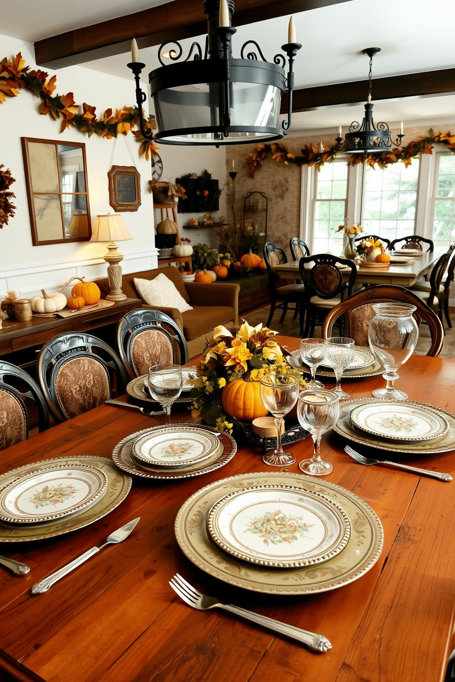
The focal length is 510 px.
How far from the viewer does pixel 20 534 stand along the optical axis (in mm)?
969

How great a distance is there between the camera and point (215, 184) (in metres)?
7.79

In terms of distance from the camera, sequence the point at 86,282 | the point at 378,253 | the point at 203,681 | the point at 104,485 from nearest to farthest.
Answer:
1. the point at 203,681
2. the point at 104,485
3. the point at 86,282
4. the point at 378,253

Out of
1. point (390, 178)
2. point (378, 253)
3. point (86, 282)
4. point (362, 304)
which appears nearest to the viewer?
point (362, 304)

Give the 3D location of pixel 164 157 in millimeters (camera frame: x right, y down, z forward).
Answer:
(-812, -2359, 6598)

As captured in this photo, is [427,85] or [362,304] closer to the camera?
[362,304]

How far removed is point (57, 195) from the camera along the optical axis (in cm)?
389

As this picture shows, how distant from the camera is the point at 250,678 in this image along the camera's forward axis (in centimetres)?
67

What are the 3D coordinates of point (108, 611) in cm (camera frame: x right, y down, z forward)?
(-19, 42, 80)

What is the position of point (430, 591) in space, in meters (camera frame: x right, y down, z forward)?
(0.33, 0.41, 0.83)

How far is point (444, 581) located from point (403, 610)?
11 centimetres

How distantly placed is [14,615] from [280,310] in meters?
6.58

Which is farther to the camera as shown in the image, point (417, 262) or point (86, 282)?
point (417, 262)

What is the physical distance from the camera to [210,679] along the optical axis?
0.67 m

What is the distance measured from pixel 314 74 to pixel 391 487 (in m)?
4.47

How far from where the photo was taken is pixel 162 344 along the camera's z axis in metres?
2.34

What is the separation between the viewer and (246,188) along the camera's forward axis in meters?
8.24

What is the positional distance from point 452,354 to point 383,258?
1.19m

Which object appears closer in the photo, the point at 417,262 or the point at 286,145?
the point at 417,262

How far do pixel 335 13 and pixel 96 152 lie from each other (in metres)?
2.10

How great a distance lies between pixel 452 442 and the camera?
4.31ft

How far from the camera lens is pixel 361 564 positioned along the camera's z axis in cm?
84

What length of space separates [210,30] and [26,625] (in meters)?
1.23
